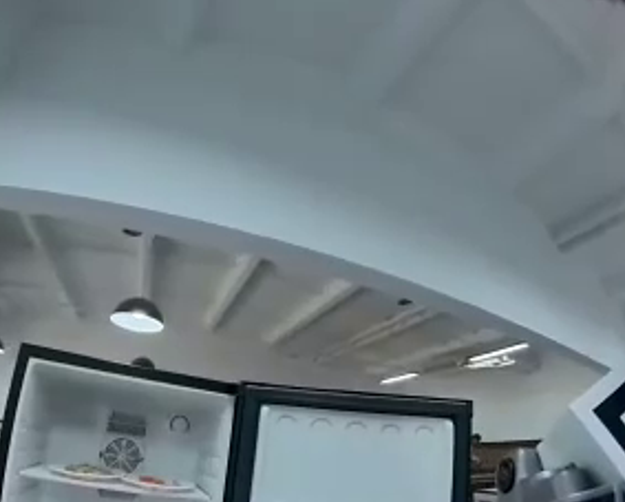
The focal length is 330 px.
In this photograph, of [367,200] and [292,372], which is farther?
[292,372]

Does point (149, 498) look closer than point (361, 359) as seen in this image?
Yes

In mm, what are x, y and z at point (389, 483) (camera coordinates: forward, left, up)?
(466, -145, -370)

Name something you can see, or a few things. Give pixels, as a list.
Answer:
- fridge [120, 469]

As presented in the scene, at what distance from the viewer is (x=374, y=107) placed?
2.95 m

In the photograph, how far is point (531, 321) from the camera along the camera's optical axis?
2800 millimetres

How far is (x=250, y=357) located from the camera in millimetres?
5112

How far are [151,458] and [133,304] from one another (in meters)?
2.51

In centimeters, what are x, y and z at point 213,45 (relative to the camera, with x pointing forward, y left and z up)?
(244.6, 68.0, 161.2)

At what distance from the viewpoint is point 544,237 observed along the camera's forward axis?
3.68 metres

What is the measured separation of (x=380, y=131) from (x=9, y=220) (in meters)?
4.04

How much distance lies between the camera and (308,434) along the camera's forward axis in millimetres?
503

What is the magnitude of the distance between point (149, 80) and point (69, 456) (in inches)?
89.34

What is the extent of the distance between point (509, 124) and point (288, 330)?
3810 mm

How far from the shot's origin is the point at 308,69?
2.68 meters

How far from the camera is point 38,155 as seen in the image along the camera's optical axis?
1.43 m

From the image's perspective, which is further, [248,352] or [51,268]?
[248,352]

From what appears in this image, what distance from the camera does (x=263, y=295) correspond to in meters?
4.61
